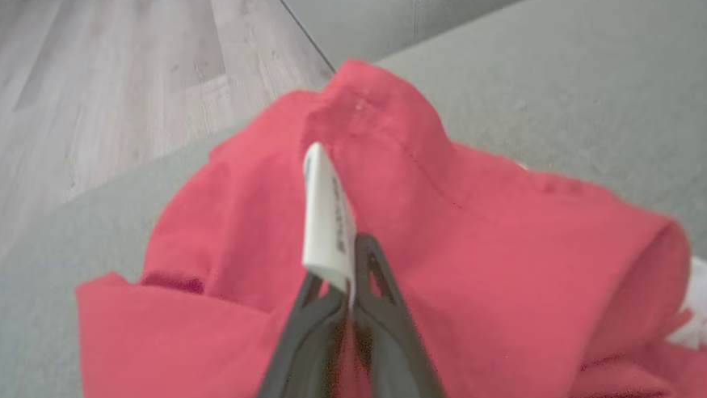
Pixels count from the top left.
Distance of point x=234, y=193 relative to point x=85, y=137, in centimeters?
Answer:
That's roughly 115 cm.
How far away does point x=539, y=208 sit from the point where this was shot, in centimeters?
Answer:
Point x=539, y=208 sits about 12 cm away.
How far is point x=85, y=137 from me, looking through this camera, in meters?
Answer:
Point x=85, y=137 sits about 1.04 m away.
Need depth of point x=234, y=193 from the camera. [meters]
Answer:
I'd say 0.13 m.
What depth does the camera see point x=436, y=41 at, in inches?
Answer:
I'd say 12 in.
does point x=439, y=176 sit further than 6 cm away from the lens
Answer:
Yes.
